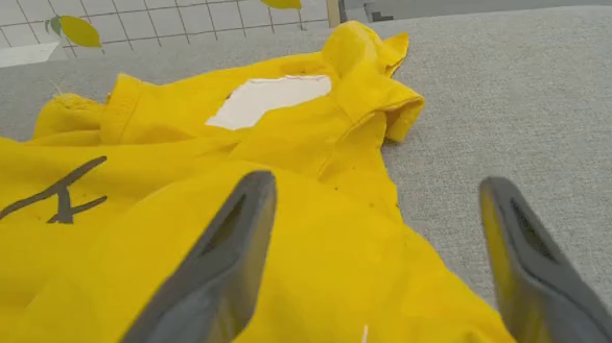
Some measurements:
Compute the depth of the surface at (x=355, y=171) in camera coordinates. In centimeters, please.
About 21.2 cm.
Report the depth value at the surface at (x=56, y=123). In centimeters, please.
About 25.1 cm.
Please tell me the depth of the surface at (x=539, y=171) as seen from the camera. In centimeters, please.
About 23.4 cm.
dist the surface at (x=9, y=44) to the surface at (x=539, y=171)? In centimeters, please.
About 90.2 cm.
Give me the depth of the surface at (x=424, y=186). In centimeters, please.
About 23.3 cm.
Which one is closer up, the surface at (x=6, y=71) or the surface at (x=253, y=5)?
The surface at (x=6, y=71).
What's the camera's distance to the surface at (x=9, y=44)? In centimeters, please.
About 87.6 cm.
Between the surface at (x=424, y=186) and the surface at (x=355, y=171), how far is it? In centimeters, please.
About 4.0 cm.
